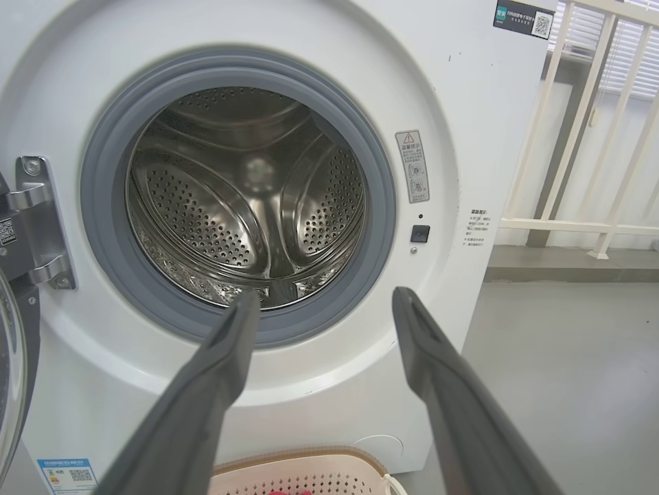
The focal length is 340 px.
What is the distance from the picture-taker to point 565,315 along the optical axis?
120.1cm

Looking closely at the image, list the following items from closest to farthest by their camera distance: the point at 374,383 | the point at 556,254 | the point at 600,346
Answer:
the point at 374,383 < the point at 600,346 < the point at 556,254

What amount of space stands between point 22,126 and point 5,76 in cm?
4.5

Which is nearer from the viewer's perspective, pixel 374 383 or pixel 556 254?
pixel 374 383

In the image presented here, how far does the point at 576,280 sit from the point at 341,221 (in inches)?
53.34

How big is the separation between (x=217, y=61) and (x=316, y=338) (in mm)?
336

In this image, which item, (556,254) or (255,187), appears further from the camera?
(556,254)

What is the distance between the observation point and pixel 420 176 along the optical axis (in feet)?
1.28

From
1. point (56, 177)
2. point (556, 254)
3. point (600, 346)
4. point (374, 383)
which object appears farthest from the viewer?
point (556, 254)

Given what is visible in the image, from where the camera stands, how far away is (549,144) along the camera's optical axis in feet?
5.10

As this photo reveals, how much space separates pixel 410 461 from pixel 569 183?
1.67 m

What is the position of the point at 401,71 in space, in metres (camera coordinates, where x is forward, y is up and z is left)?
(0.341, 0.176, -0.073)

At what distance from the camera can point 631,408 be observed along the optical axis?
2.574 ft

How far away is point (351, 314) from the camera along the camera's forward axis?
44.6 centimetres

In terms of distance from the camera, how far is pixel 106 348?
0.40m

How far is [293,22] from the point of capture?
1.034 ft

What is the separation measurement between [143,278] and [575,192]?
1961 mm

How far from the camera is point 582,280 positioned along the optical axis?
1503 millimetres

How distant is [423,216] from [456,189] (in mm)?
49

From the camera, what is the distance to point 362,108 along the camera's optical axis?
0.35 m

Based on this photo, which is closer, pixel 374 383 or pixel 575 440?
pixel 374 383

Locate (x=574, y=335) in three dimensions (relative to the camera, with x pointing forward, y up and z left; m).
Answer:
(1.081, -0.297, -0.831)

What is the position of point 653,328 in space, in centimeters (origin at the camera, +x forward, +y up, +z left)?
(115.2, -29.9, -120.3)
